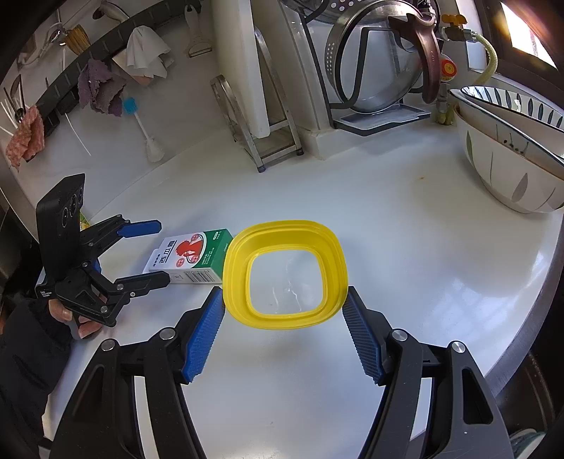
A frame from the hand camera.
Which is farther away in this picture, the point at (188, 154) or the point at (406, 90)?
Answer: point at (188, 154)
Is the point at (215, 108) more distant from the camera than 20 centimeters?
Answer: Yes
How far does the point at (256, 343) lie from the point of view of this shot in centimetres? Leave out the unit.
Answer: 15.7
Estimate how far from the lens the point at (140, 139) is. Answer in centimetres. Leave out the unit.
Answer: 39.3
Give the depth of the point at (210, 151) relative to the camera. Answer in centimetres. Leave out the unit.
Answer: 47.7
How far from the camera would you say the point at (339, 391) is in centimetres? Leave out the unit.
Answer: 11.5
